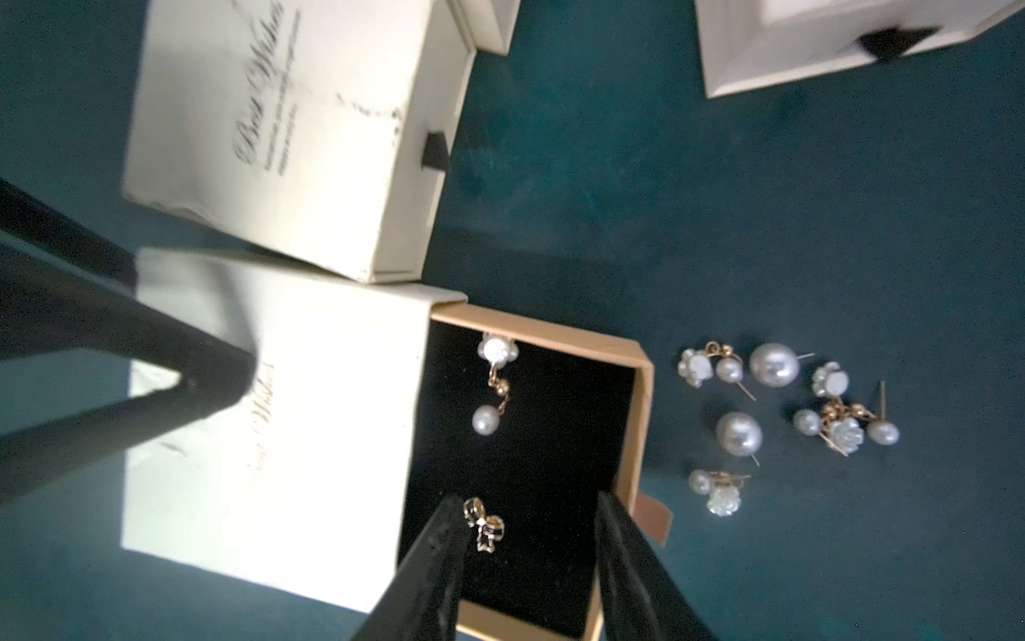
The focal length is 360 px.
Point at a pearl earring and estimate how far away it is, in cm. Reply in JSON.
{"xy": [717, 484], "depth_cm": 13.1}
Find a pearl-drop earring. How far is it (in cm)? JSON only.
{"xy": [774, 364], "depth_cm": 11.9}
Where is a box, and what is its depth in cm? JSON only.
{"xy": [293, 99], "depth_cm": 9.9}
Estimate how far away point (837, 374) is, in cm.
12.3
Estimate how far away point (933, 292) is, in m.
0.121
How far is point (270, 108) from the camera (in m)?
0.100
